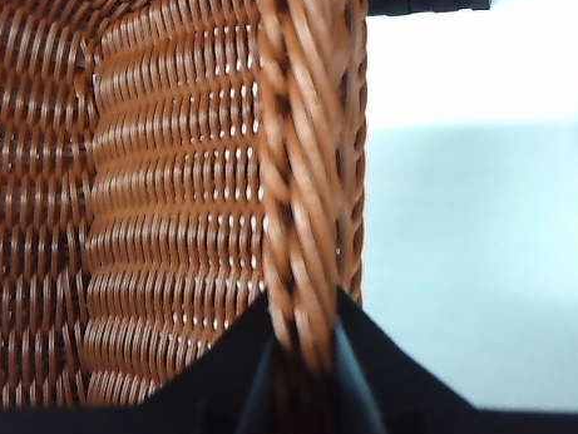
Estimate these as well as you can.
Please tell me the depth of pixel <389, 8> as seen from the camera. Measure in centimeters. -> 54.2 centimeters
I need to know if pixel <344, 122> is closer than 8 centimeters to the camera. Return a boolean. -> False
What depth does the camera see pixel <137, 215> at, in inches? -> 9.2 inches
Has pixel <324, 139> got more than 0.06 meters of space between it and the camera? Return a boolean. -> True
